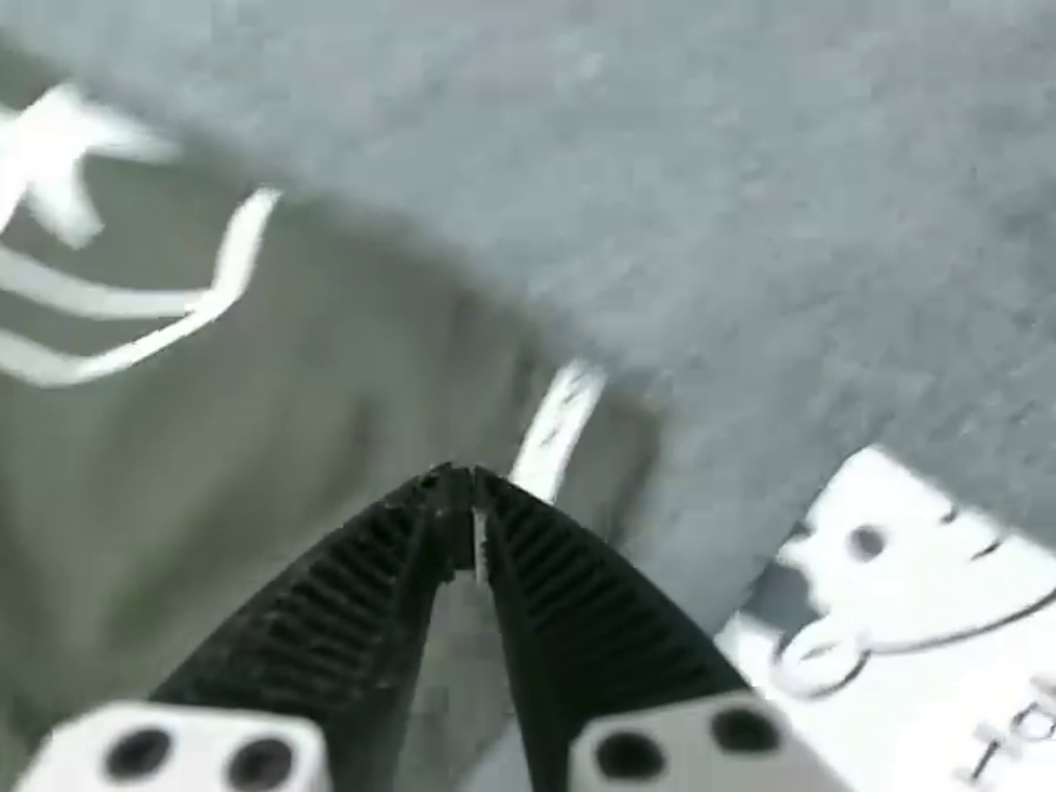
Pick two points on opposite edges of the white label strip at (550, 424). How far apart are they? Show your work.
True size ≈ 1.3 cm
Edge pixels: (534, 417), (579, 437)
Size in pixels = sqrt((579 - 534)^2 + (437 - 417)^2) = 49 px
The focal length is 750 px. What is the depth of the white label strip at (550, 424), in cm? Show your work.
Depth = focal length * true size / size in pixels = 750 * 1.3 / 49 = 19.9 cm
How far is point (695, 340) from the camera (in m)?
0.19
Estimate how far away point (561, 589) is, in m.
0.10
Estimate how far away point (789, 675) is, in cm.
19.6
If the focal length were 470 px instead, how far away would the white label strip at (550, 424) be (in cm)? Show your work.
Depth = focal length * true size / size in pixels = 470 * 1.3 / 49 = 12.5 cm
